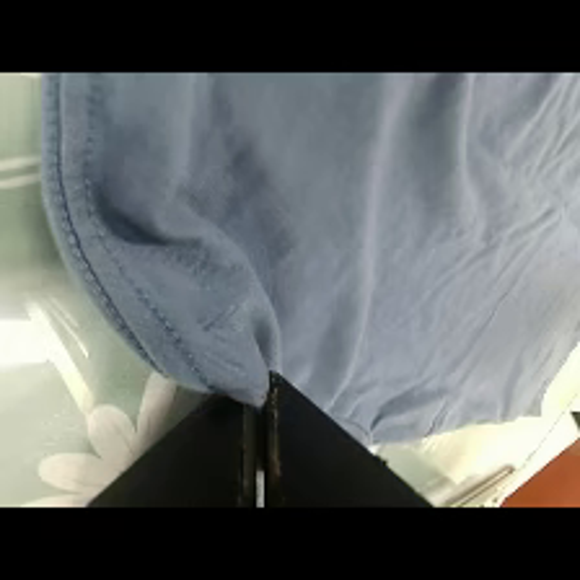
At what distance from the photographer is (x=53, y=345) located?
171 millimetres

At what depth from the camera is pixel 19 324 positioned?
0.160 m

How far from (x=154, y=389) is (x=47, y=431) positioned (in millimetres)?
37

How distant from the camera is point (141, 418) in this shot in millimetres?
213

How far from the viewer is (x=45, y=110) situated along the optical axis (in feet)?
0.440

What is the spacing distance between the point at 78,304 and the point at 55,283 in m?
0.010

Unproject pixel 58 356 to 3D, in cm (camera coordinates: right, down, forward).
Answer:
(-5.9, 1.6, 17.4)

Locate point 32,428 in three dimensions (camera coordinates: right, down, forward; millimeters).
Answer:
(-69, 38, 182)

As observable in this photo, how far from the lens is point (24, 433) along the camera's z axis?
7.12 inches

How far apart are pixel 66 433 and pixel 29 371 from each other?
0.102 feet

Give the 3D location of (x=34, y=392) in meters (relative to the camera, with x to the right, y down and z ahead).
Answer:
(-0.066, 0.026, 0.175)

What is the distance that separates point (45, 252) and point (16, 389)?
0.140ft

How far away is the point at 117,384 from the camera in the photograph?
0.196m

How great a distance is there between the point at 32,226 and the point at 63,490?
0.101 meters

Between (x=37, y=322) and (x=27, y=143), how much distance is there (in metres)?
0.049

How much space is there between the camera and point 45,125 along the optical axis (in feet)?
0.446

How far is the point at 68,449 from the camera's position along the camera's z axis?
0.196 m

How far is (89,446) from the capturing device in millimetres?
202
